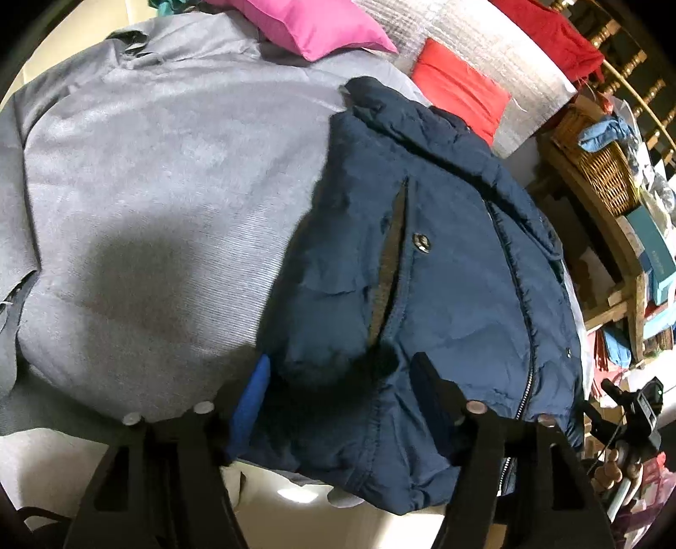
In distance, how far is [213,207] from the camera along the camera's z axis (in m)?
0.143

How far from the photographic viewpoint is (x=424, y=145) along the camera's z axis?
0.910 feet

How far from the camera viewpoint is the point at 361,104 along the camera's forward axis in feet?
0.931

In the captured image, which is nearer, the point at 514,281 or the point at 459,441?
the point at 459,441

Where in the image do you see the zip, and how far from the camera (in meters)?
[528, 321], 0.211 meters

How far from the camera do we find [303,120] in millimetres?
234

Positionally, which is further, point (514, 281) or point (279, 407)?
point (514, 281)

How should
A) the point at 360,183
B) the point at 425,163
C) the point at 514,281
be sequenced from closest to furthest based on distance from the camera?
the point at 360,183 < the point at 514,281 < the point at 425,163

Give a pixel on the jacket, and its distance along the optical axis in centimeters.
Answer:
(444, 270), 17.6 centimeters

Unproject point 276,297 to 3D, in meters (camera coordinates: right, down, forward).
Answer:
(-0.033, 0.004, 0.134)

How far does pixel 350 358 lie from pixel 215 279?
0.261 feet

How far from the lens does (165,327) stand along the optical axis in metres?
0.104

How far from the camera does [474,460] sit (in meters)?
0.049

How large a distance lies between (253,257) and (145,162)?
11.9cm

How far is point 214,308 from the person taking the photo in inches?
4.70

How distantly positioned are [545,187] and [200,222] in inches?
57.43

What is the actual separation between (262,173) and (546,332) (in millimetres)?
321

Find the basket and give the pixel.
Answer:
(600,169)

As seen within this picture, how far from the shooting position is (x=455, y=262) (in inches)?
7.32

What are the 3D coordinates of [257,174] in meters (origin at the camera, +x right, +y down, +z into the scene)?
(-0.059, -0.083, 0.170)

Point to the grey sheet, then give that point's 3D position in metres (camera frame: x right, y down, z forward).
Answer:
(148, 191), at (-0.124, -0.064, 0.126)
